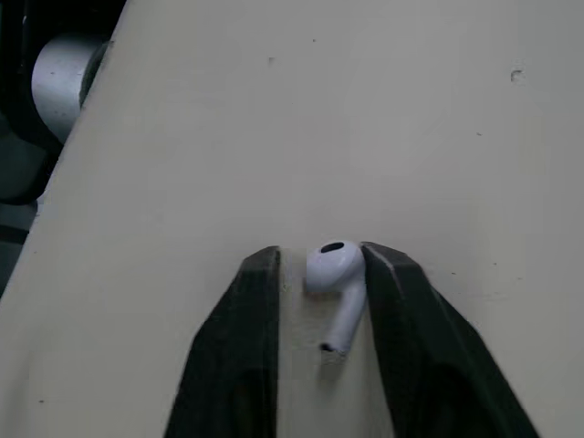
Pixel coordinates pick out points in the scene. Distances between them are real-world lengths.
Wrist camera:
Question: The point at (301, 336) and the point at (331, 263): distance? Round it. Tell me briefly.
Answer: ~0.02 metres

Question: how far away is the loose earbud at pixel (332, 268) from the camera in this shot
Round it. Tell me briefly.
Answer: Maybe 0.09 metres.

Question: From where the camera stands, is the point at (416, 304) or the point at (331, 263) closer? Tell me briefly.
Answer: Closer: the point at (416, 304)

